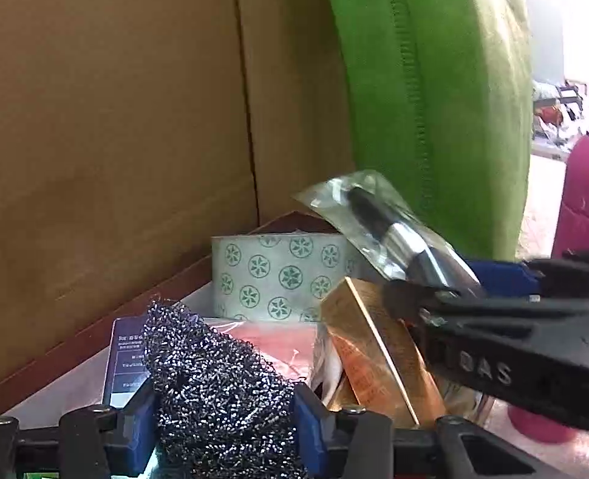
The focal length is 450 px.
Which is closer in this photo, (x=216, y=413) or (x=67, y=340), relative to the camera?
(x=216, y=413)

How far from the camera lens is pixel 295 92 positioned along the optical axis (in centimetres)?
34.1

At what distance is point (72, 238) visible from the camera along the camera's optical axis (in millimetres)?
211

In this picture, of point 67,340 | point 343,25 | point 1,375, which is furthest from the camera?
point 343,25

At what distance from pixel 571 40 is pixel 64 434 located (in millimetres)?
2321

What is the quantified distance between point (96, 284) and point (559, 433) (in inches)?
12.21

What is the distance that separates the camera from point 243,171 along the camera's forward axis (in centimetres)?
31.6

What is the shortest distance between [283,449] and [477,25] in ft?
0.872

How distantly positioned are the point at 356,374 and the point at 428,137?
178mm

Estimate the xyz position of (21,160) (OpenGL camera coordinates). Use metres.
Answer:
(-0.123, 0.040, -0.178)

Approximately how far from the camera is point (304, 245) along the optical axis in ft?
0.795

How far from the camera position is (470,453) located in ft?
0.274

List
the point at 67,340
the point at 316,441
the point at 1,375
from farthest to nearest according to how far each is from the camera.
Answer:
the point at 67,340 > the point at 1,375 > the point at 316,441

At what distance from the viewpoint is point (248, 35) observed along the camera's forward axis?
11.31 inches

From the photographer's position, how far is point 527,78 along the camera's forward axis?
400 millimetres

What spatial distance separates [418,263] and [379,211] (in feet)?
0.134

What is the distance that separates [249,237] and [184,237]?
58mm

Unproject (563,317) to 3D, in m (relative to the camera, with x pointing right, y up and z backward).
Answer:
(0.091, -0.023, -0.130)

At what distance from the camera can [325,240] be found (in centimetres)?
24.3

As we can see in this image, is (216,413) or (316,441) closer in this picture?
(316,441)

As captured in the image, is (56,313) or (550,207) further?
(550,207)

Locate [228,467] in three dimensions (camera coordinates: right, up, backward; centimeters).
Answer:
(-1.9, -7.0, -12.6)

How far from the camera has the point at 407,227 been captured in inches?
8.78
